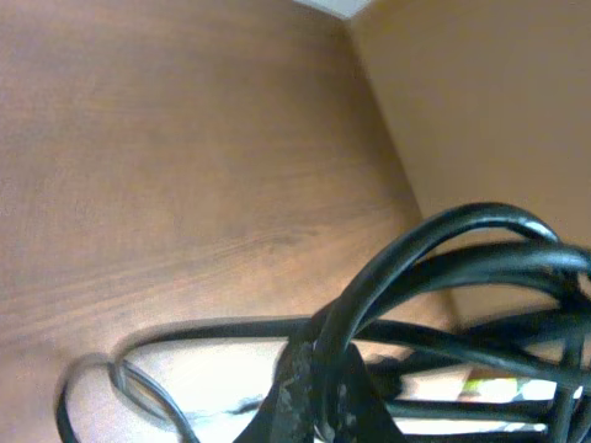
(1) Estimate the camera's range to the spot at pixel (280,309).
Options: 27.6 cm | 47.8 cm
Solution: 47.8 cm
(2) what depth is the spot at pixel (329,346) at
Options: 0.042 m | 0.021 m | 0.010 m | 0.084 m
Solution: 0.084 m
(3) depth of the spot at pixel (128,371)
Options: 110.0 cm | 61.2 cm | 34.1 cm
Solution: 34.1 cm
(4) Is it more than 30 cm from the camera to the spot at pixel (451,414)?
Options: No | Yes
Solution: No
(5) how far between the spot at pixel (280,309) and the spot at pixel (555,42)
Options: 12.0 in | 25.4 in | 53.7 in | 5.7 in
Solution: 25.4 in
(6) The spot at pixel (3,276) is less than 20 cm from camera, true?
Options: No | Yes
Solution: No
